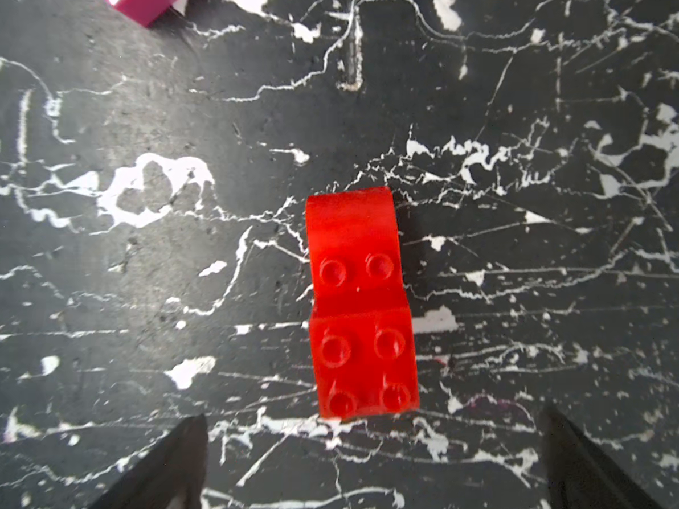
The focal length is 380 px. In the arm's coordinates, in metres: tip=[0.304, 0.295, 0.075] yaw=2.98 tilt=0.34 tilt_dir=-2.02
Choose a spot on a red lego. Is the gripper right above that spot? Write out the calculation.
Red lego: pixel (359, 325)
Going straight down, the gripper lands at: (371, 377)
Error right in the picture ≈ -0.004 m
Error up in the picture ≈ 0.016 m
Picture right, in the arm's axes = (cos(yaw), sin(yaw)) = (cos(2.98), sin(2.98)) = (-0.987, 0.161)
Picture up, in the arm's axes = (-sin(yaw), cos(yaw)) = (-0.161, -0.987)
Move = error right * picture right + error up * picture up = -0.004 * (-0.987, 0.161) + 0.016 * (-0.161, -0.987) = (0.001, -0.016) m
New position = tip + move = (0.304, 0.295) + (0.001, -0.016) = (0.305, 0.279) m
Length of the move = sqrt(0.001^2 + (-0.016)^2) = 0.016 m
Lined up (within 0.02 m)? 0.016 < 0.02, so yes
